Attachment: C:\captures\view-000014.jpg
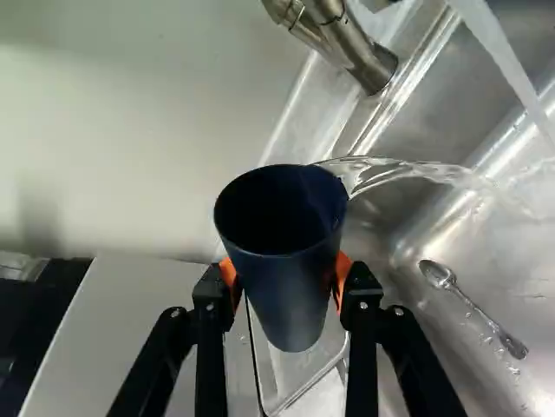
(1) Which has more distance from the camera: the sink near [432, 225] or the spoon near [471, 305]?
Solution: The sink is farther.
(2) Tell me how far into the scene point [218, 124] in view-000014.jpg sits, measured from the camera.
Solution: About 37.9 centimetres from the camera.
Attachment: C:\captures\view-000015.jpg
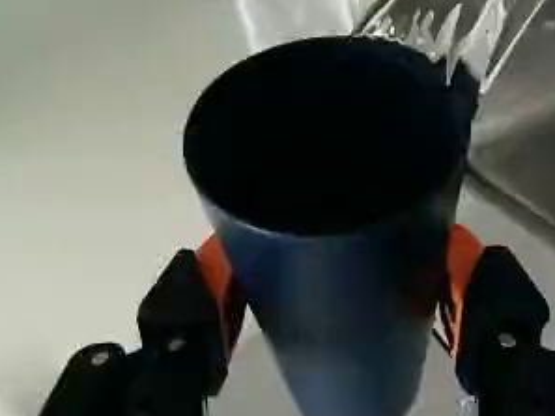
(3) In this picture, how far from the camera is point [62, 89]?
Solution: It's 41.1 centimetres away.
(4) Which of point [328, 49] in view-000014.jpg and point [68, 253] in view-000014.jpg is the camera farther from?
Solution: Point [68, 253] in view-000014.jpg lies farther out.
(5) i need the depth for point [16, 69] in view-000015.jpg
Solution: Its depth is about 39.5 centimetres.
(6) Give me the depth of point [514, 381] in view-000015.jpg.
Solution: That's 11.2 centimetres.
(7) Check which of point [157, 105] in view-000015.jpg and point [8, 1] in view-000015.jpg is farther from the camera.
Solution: Point [157, 105] in view-000015.jpg is further away.
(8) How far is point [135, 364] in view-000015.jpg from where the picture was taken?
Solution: About 13.5 centimetres from the camera.
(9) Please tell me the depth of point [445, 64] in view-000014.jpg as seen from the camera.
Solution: Looks like 25.9 centimetres.
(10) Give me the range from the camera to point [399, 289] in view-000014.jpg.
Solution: Around 36.8 centimetres.
